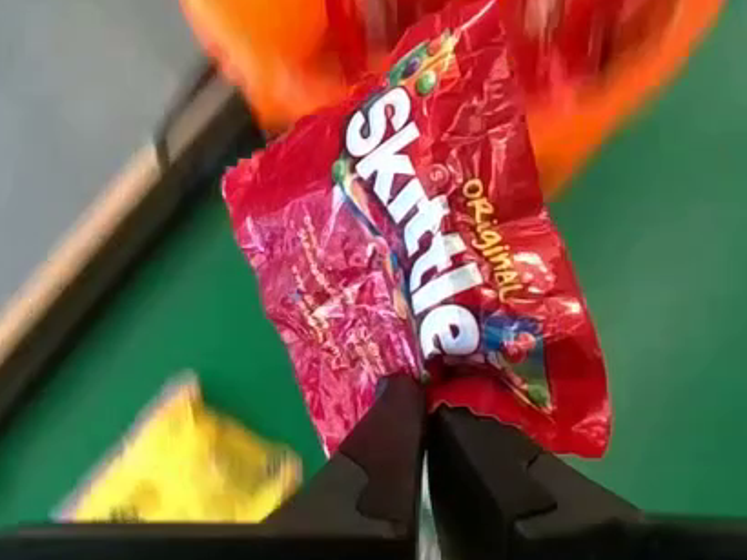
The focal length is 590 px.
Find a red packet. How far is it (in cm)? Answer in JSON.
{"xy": [398, 236], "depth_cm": 10.4}
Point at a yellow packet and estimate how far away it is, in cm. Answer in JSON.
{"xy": [192, 469], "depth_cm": 25.5}
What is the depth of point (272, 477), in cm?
25.8
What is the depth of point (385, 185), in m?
0.10
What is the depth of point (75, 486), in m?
0.27
